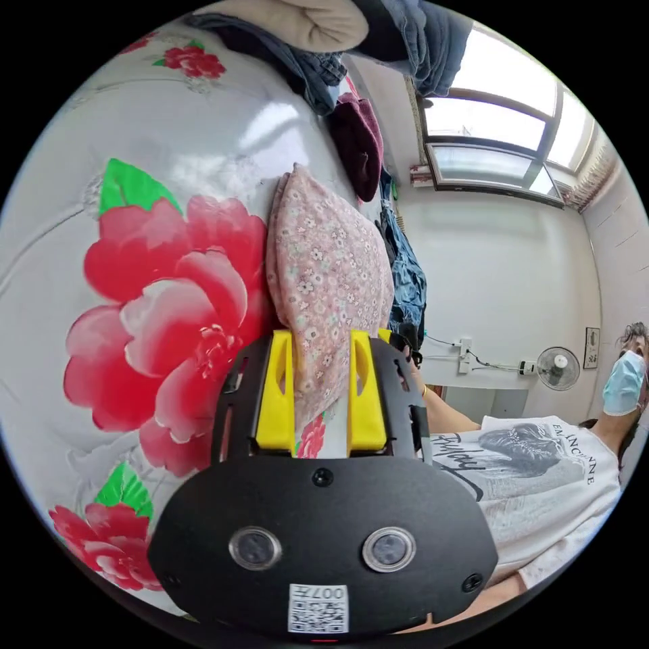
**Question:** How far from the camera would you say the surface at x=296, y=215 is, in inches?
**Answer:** The estimated depth of the surface at x=296, y=215 from the camera is 5.8 inches.

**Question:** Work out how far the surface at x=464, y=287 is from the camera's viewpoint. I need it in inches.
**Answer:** The distance from the camera to the surface at x=464, y=287 comes out to 58.9 inches.

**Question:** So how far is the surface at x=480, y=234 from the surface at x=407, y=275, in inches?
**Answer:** From the surface at x=480, y=234 to the surface at x=407, y=275 it is 54.3 inches.

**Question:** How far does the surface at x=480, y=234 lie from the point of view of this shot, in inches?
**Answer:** Looking through the camera, the surface at x=480, y=234 is about 54.3 inches away.

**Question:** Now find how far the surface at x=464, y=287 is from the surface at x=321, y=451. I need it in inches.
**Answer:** The segment joining the surface at x=321, y=451 and the surface at x=464, y=287 has a length of 74.1 inches.

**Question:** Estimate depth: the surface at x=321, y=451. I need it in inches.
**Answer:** From the lens, the surface at x=321, y=451 is about 10.9 inches away.

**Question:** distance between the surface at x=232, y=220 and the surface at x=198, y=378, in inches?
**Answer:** The distance of the surface at x=232, y=220 from the surface at x=198, y=378 is about 4.7 inches.

